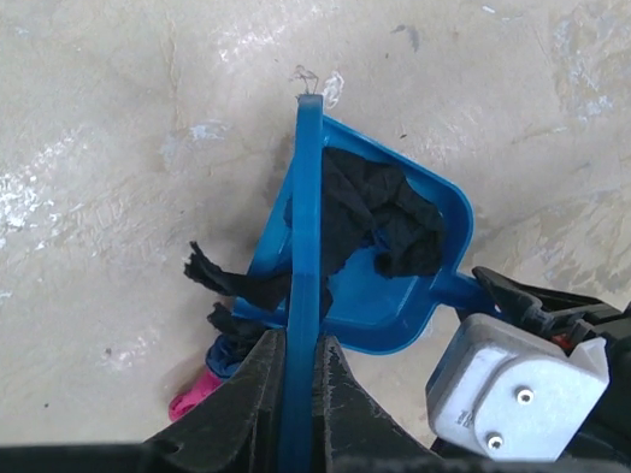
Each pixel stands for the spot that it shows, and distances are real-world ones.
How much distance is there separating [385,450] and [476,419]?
0.109 metres

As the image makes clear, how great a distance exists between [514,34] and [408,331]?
20.5 centimetres

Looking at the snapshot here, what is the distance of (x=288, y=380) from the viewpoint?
0.358 feet

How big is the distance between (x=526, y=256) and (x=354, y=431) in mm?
350

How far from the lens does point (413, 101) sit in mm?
336

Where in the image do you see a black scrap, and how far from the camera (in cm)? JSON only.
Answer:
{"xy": [395, 210], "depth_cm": 29.2}

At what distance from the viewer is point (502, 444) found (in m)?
0.168

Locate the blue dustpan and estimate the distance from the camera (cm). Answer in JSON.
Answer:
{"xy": [377, 294], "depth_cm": 32.7}

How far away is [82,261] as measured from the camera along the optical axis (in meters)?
0.321

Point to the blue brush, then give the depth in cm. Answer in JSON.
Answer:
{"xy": [305, 240], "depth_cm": 15.5}

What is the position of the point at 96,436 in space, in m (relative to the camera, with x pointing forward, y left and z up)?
(0.358, 0.152, -0.140)

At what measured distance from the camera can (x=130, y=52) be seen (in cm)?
29.4

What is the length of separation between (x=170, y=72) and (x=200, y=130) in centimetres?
3.6

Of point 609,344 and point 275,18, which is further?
point 275,18

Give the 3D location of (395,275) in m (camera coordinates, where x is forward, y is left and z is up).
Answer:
(0.308, -0.048, -0.023)

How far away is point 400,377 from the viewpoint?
397mm

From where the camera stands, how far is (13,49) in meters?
0.282

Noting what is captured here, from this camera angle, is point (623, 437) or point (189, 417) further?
point (623, 437)

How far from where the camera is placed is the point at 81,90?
0.294 meters

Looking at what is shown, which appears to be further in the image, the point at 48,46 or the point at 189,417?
the point at 48,46
